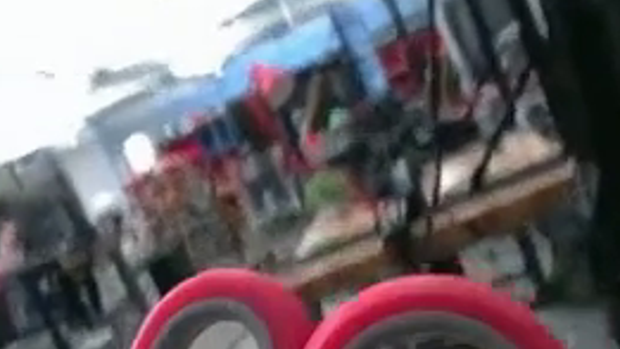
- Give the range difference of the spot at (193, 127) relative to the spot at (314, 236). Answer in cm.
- Approximately 324 cm.
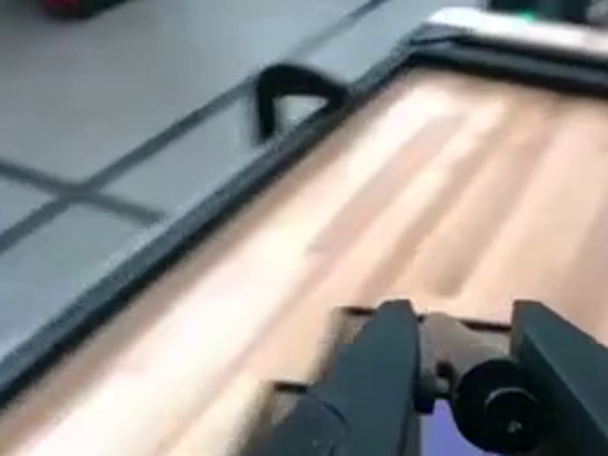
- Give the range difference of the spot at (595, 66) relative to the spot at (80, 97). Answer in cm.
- Approximately -220 cm.
